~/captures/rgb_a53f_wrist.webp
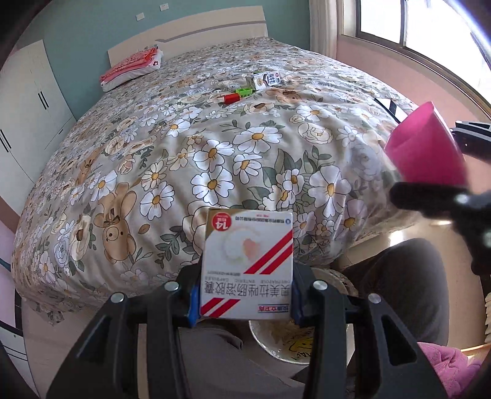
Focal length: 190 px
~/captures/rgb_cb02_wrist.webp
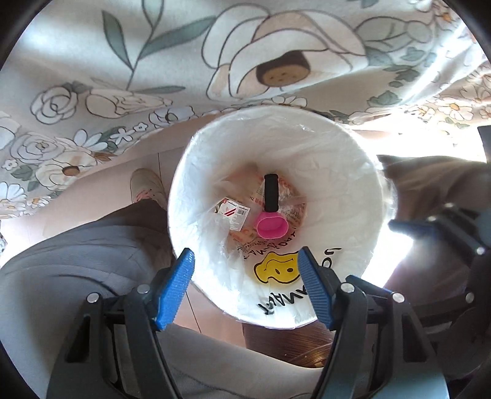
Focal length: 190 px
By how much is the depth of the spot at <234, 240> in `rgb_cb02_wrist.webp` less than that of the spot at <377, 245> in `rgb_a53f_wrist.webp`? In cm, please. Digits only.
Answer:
30.3
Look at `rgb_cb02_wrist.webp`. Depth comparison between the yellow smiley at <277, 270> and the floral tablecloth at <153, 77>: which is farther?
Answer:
yellow smiley
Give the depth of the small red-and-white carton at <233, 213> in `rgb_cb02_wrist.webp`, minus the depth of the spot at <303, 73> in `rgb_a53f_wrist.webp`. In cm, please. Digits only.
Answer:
-19.7
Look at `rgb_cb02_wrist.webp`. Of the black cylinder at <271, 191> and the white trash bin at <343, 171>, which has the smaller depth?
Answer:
white trash bin
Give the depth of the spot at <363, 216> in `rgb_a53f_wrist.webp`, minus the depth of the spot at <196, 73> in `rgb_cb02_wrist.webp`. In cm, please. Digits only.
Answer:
20.5
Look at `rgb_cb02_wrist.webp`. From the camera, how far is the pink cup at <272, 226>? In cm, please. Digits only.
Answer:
41.7
